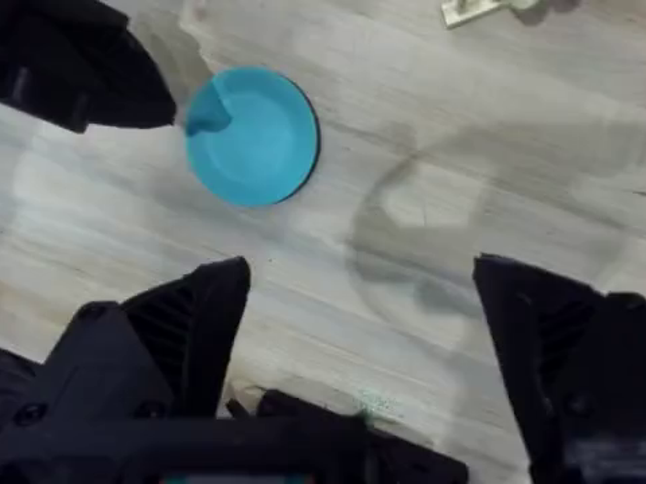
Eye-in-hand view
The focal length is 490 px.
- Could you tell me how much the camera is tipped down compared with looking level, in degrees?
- 74°.
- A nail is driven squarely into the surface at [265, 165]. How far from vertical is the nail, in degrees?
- 2°.
